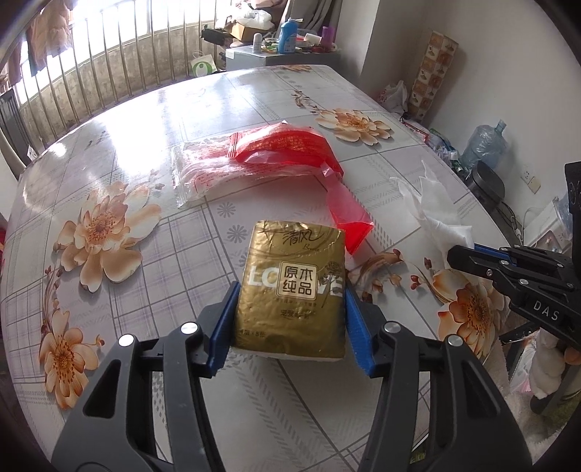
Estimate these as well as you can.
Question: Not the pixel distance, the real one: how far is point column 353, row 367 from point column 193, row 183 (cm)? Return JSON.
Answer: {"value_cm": 18.0}

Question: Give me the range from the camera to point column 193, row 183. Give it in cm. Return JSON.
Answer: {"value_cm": 17.0}

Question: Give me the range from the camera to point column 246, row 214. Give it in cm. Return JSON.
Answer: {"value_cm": 16.7}

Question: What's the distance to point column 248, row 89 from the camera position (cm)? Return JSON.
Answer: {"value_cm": 30.6}

